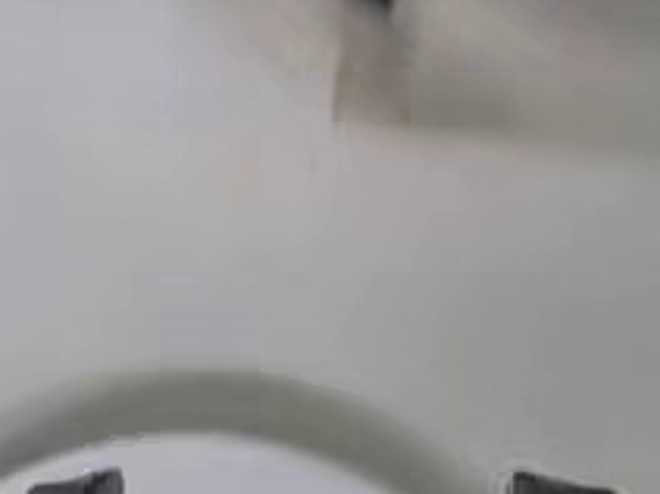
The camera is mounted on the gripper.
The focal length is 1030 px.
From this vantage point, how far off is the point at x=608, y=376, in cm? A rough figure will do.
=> 46
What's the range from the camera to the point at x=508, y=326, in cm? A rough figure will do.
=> 45
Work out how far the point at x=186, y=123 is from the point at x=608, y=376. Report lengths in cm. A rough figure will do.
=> 21
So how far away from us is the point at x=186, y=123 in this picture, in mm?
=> 435
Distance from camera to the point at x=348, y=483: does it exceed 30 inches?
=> No.
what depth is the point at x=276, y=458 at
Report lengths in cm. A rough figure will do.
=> 41
